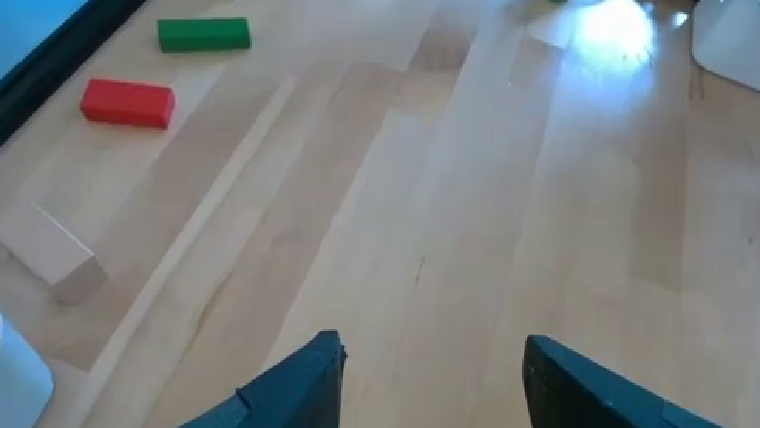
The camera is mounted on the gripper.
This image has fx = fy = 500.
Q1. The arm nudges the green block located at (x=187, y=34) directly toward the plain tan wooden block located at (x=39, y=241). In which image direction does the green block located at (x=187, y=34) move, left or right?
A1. left

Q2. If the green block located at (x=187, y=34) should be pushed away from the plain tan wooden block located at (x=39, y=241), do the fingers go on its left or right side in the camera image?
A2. left

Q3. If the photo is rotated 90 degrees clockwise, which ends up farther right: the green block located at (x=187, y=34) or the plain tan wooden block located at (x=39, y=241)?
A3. the green block

